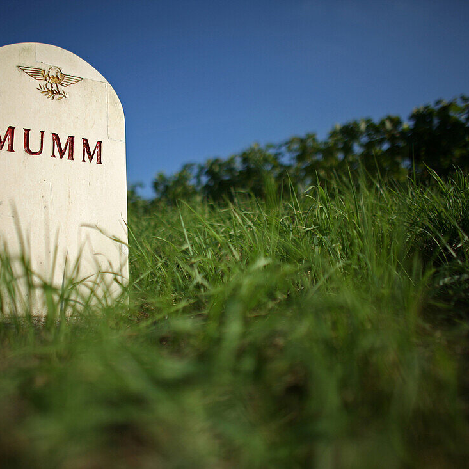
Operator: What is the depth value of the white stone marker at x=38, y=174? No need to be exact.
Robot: Roughly 97 cm.
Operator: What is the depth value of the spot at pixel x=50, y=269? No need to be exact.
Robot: Roughly 96 cm.
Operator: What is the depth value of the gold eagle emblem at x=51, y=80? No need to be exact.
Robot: Roughly 101 cm.
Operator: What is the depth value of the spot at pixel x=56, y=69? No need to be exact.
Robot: Roughly 102 cm.
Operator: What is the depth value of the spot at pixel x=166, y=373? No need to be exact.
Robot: Roughly 53 cm.
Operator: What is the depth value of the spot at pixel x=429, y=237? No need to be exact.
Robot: Roughly 95 cm.
